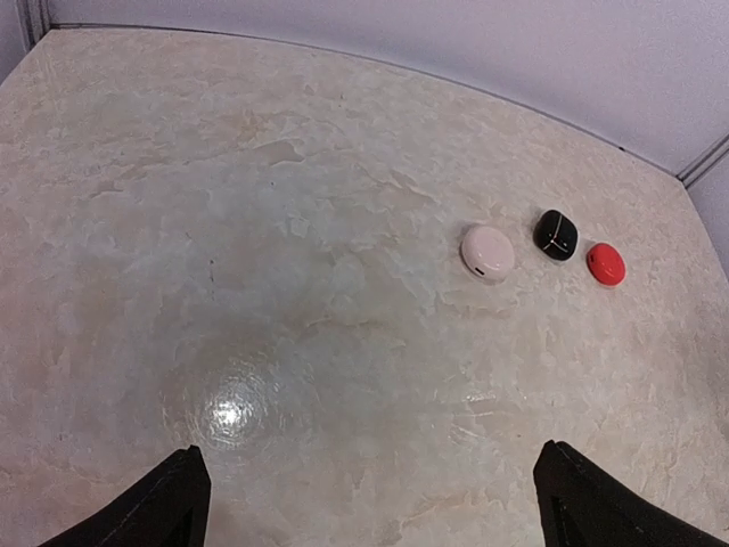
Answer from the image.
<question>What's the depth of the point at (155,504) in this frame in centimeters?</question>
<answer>7.1 cm.</answer>
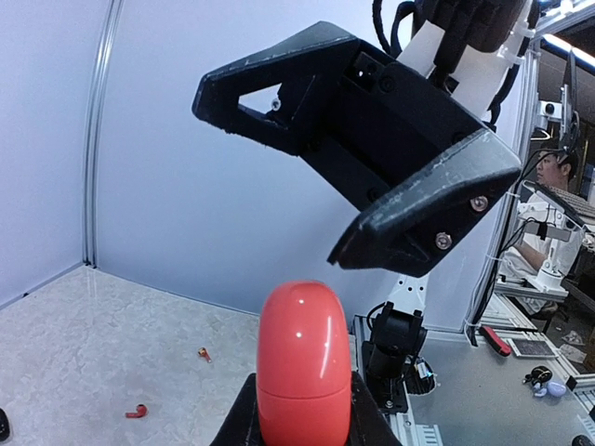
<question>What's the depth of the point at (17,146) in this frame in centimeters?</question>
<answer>48.8 cm.</answer>
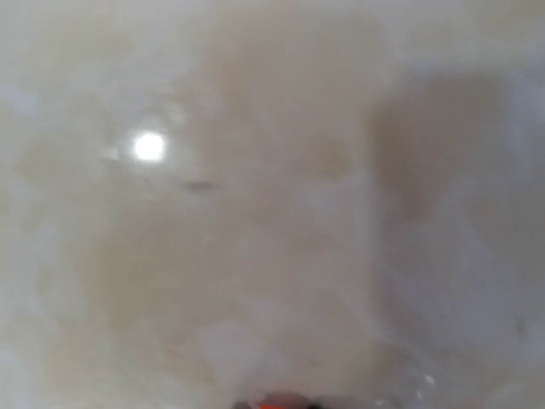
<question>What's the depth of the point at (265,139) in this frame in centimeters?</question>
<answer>8.8 cm.</answer>
